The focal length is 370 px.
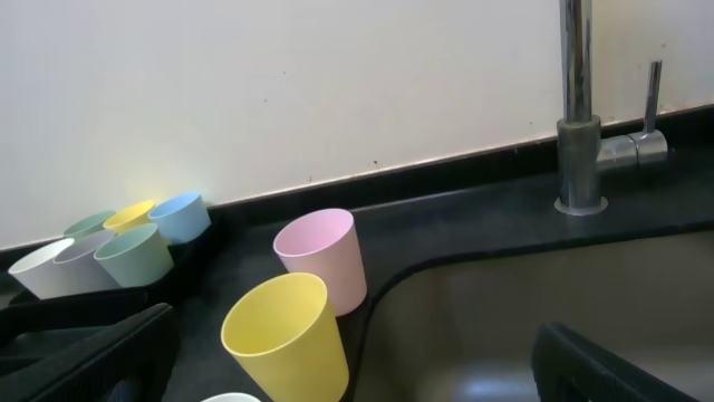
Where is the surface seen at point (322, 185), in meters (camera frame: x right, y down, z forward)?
(-0.046, -0.027, 0.522)

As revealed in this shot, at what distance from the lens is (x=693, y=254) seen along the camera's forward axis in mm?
315

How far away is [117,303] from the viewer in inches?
16.71

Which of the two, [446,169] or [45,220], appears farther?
[45,220]

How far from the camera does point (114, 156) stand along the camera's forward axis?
0.57 meters

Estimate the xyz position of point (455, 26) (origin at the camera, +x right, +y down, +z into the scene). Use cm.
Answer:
(11.5, -20.4, 41.6)

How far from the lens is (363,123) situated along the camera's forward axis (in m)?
0.48

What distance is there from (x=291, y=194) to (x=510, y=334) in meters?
0.35

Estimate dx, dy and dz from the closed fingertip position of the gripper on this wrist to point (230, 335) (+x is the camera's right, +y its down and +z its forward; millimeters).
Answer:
(-85, 54, 148)

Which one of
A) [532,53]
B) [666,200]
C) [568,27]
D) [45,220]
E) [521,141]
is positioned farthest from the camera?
[45,220]

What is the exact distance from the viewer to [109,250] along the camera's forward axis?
45.5 centimetres

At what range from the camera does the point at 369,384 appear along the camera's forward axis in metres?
0.29

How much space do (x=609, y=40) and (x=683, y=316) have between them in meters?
0.30

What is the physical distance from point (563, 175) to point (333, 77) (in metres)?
0.29

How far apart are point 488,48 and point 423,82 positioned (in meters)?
0.08

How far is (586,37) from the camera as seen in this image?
323 mm

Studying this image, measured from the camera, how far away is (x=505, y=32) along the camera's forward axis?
1.349 feet

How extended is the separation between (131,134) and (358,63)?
36.6 centimetres

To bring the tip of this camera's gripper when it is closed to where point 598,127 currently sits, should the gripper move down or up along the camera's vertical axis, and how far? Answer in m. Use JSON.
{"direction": "up", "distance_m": 0.109}

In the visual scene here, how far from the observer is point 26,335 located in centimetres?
48.7

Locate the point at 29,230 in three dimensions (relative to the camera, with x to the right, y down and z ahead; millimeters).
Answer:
(-618, 49, 687)

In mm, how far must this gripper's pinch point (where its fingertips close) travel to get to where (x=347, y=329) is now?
243

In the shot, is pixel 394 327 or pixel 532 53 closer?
pixel 394 327

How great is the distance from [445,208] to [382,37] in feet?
0.73

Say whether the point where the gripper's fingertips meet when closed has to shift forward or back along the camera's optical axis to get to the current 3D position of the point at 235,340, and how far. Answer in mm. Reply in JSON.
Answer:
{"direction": "forward", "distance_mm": 152}

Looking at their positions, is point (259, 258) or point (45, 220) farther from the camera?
point (45, 220)

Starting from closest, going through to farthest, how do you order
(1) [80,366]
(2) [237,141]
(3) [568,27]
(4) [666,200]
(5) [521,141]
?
(1) [80,366]
(3) [568,27]
(4) [666,200]
(5) [521,141]
(2) [237,141]
